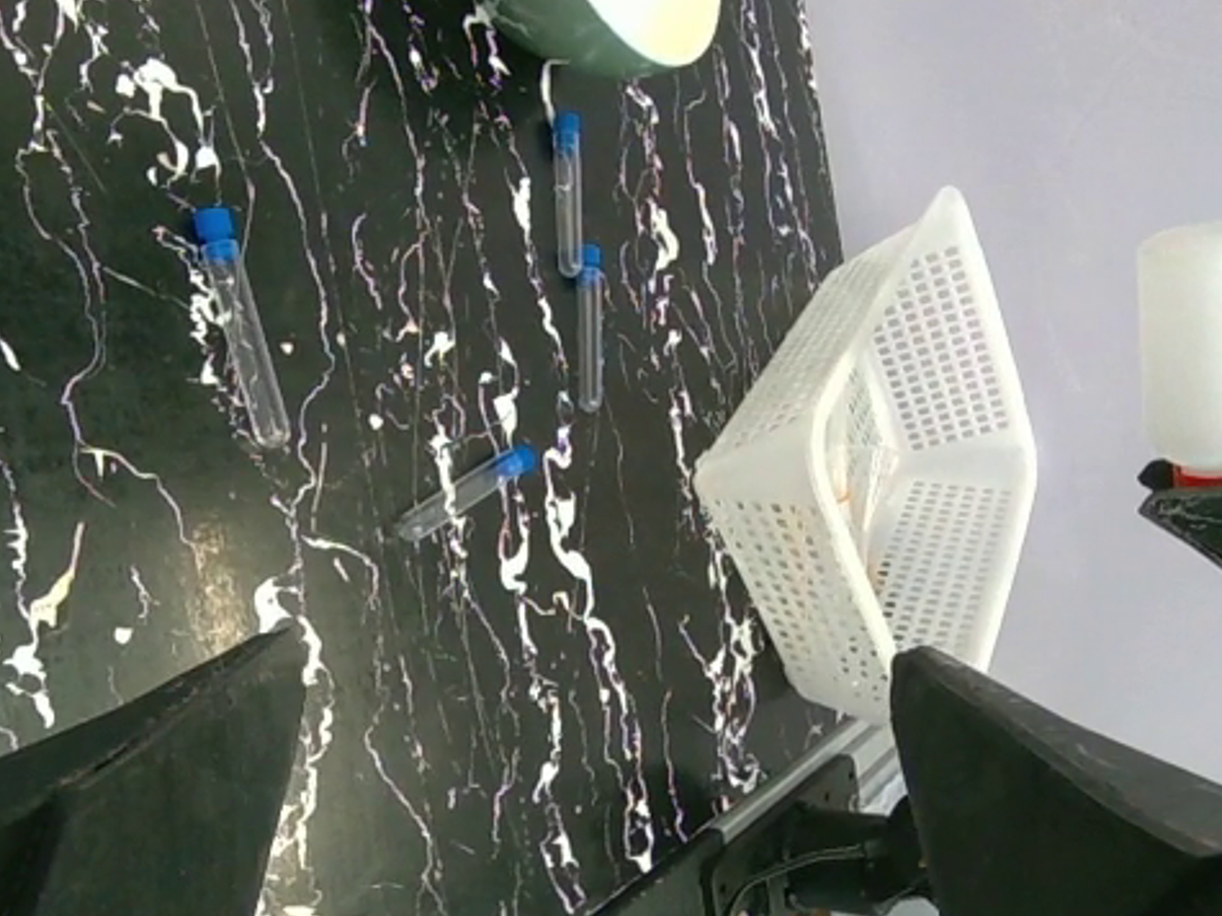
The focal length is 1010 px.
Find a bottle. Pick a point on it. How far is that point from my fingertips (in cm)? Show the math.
Where the fingertips would meet: pixel (600, 657), depth ≈ 14.9 cm
Bottle: pixel (1212, 284), depth ≈ 42.9 cm
Forward = object depth - fingertip depth = 42.9 - 14.9 = 28.0 cm
Right of the fingertips ≈ 26.1 cm
Down from the fingertips ≈ -12.4 cm
Distance = √(forward² + right² + down²) = √(28.0² + 26.1² + (-12.4)²) = 40.2 cm
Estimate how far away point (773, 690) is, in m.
0.666
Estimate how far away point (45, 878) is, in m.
0.079
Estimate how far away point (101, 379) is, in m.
0.332
